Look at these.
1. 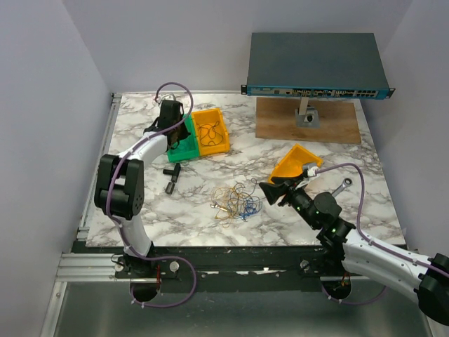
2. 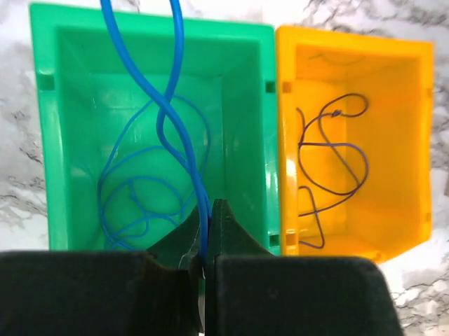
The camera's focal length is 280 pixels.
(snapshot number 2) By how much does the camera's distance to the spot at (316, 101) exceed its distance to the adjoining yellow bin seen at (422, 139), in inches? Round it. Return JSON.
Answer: {"value_in": 2}
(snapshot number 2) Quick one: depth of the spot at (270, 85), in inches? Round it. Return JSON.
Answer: {"value_in": 6}
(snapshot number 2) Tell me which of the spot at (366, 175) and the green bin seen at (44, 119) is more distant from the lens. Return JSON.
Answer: {"value": "spot at (366, 175)"}
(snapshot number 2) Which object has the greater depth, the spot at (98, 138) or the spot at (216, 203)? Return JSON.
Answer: {"value": "spot at (98, 138)"}
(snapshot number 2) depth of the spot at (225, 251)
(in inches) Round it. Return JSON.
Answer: {"value_in": 3}
